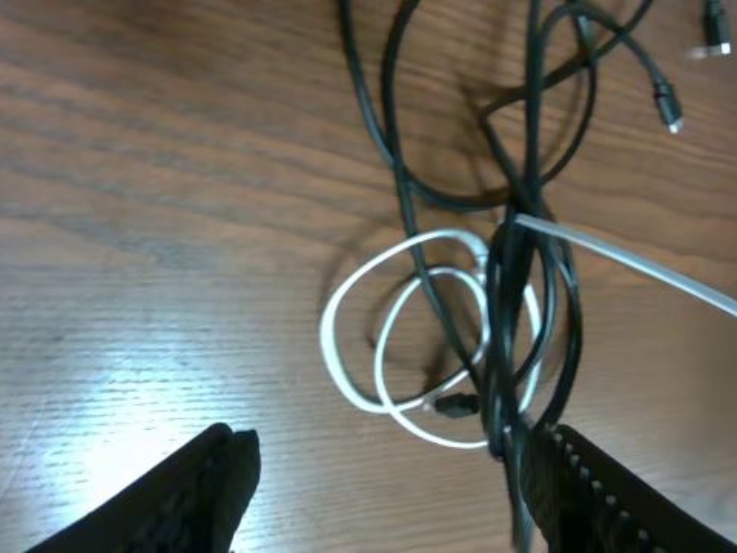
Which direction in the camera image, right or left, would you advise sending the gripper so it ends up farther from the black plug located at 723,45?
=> left
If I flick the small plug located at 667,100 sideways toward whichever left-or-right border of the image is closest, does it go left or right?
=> right
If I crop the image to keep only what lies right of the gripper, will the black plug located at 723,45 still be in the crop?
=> yes
